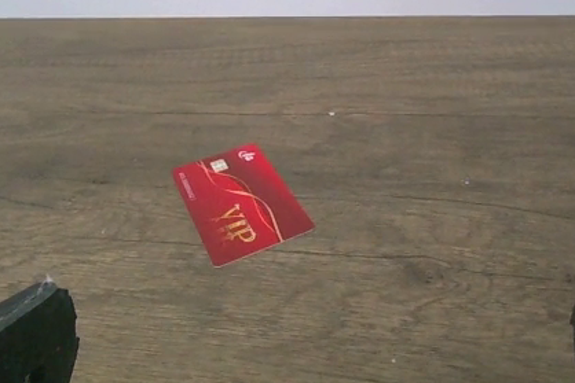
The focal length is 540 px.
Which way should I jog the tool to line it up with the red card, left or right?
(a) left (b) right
a

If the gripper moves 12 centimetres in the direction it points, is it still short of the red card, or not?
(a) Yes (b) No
a

